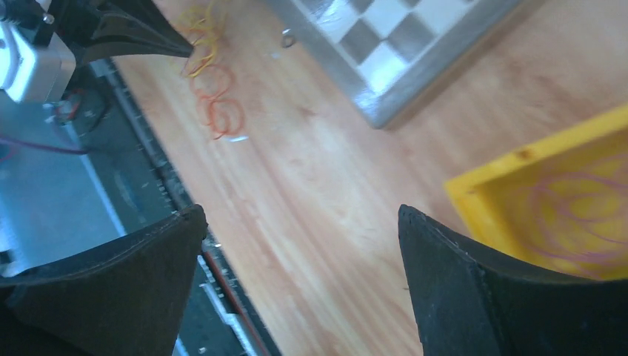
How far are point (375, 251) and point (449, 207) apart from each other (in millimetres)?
83

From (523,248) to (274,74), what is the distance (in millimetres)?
287

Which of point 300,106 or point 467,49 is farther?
point 300,106

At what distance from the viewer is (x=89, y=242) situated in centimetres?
54.3

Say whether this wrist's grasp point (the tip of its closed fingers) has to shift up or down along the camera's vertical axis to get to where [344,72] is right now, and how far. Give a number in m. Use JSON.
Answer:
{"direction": "up", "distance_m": 0.111}

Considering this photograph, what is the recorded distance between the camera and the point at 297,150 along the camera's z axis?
13.58 inches

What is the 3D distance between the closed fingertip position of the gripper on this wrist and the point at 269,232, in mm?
232

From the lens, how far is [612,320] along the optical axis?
0.150 ft

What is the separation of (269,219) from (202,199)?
107 millimetres

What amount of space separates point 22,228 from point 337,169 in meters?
0.728

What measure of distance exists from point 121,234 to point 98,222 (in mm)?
64

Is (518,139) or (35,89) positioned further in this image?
(518,139)

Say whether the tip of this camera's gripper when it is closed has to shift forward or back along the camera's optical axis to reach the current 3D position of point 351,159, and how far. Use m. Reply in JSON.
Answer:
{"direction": "forward", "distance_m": 0.168}

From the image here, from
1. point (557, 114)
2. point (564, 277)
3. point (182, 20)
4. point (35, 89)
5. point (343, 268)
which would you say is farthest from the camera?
point (182, 20)

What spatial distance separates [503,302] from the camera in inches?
2.58

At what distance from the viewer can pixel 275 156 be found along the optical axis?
14.13 inches

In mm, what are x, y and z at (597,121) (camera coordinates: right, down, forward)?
(155, -30, 171)

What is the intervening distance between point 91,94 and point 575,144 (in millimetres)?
606

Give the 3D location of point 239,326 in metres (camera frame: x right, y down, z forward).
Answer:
(-0.092, 0.195, 0.410)

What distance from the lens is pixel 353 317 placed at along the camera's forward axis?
1.091 ft

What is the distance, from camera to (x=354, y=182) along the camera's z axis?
1.043ft

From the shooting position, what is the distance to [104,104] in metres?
0.491

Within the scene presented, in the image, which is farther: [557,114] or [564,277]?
[557,114]

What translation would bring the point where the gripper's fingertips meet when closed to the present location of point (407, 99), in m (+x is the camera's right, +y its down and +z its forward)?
(0.086, -0.082, 0.114)

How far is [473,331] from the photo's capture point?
0.257 ft

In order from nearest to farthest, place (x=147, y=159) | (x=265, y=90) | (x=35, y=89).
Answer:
(x=35, y=89), (x=265, y=90), (x=147, y=159)

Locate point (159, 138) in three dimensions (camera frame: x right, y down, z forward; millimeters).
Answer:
(-213, -53, 445)
